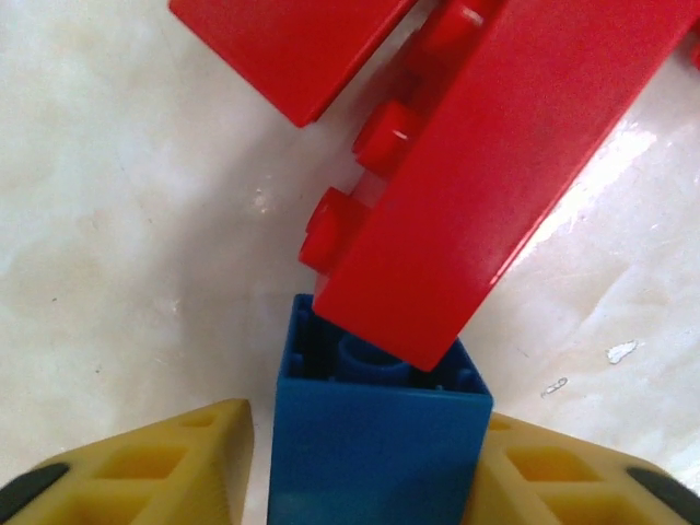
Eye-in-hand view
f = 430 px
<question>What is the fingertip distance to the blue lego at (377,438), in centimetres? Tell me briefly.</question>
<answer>The separation between the fingertips and the blue lego at (377,438) measures 3.2 cm.</answer>
